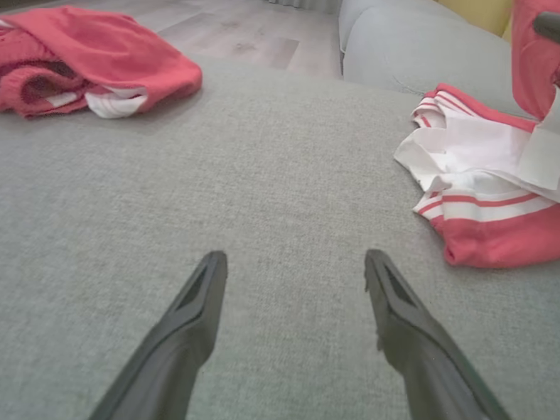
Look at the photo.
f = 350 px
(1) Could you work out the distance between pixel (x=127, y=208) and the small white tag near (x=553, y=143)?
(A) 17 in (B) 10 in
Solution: B
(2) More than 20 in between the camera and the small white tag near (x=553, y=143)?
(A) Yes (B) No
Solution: B
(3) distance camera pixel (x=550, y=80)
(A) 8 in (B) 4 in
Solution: A
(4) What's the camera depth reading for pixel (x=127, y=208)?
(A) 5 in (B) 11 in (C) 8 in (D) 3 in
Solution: C
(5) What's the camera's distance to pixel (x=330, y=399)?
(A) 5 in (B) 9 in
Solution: A
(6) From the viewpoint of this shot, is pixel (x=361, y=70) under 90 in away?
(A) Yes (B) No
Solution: A
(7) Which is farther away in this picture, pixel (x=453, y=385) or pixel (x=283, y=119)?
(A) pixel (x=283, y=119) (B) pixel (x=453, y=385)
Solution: A
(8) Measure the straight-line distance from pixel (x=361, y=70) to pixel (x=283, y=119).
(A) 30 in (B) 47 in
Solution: A
